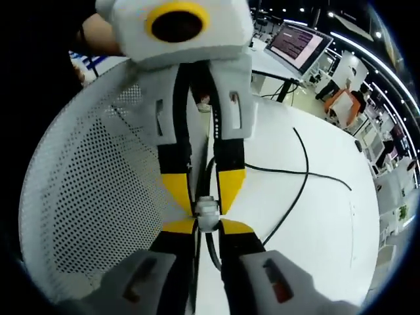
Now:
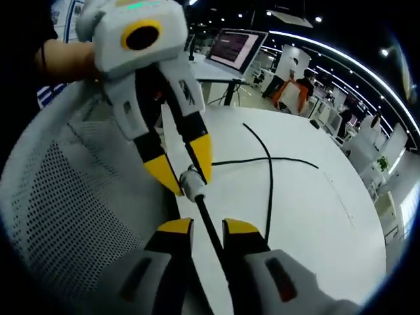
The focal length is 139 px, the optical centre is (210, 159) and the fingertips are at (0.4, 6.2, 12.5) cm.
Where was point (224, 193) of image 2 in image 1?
[253, 197]
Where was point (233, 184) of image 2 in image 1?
[264, 190]
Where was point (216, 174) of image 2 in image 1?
[252, 177]
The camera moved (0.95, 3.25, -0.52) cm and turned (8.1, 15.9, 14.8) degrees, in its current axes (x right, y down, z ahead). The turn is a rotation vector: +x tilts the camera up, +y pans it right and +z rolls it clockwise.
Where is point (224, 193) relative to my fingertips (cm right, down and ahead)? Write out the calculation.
In image 1: (253, 197)
Lens distortion: small
With the camera's turn undone = (253, 197) rotated by (-8.1, -15.9, -14.8) degrees = (225, 209)
Shift in y = 209 - 193 = 16 px
Pixels from centre = 209 - 159 = 50 px
Depth = (focal length * move down - pixels from centre * move ahead) / shift = (139 * 3.25 - 50 * (-0.52)) / 16 = (451.75 - (-26)) / 16 = 477.75 / 16 = 29.9 cm
Right of the camera ≈ 3.1 cm
Down from the camera ≈ 7.6 cm
From the fingertips = (right, down, depth) - fingertips = (3.1, 7.6, 29.9) - (0.4, 6.2, 12.5) = (2.7, 1.4, 17.4) cm
Would the fingertips close on that exact spot? no
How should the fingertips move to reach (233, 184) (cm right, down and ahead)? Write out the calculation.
In image 1: (264, 190)
Lens distortion: small
With the camera's turn undone = (264, 190) rotated by (-8.1, -15.9, -14.8) degrees = (233, 199)
Shift in y = 199 - 184 = 15 px
Pixels from centre = 199 - 159 = 40 px
Depth = (focal length * move down - pixels from centre * move ahead) / shift = (139 * 3.25 - 40 * (-0.52)) / 15 = (451.75 - (-20.8)) / 15 = 472.55 / 15 = 31.5 cm
Right of the camera ≈ 5.3 cm
Down from the camera ≈ 5.9 cm
From the fingertips = (right, down, depth) - fingertips = (5.3, 5.9, 31.5) - (0.4, 6.2, 12.5) = (4.9, -0.3, 19.0) cm
Would the fingertips close on that exact spot? no
